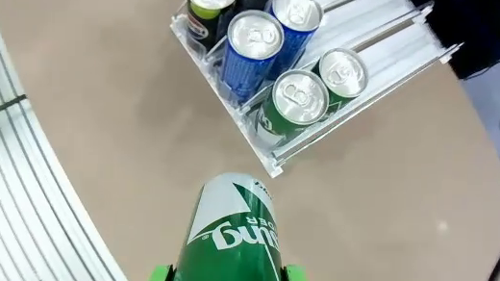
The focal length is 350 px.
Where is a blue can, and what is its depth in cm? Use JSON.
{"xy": [294, 8], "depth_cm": 30.0}
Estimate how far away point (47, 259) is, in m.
0.529
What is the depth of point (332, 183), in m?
0.433
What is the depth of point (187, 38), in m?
0.407
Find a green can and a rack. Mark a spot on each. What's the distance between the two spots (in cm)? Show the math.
Green can: at (296, 101), depth ≈ 29.3 cm
Rack: at (371, 19), depth ≈ 45.3 cm
Gap in the image plane ≈ 24.7 cm
Depth gap = 45.3 − 29.3 = 16.0 cm
Total distance = √(gap in the image plane² + depth gap²) = √(24.7² + 16.0²) = 29.4 cm
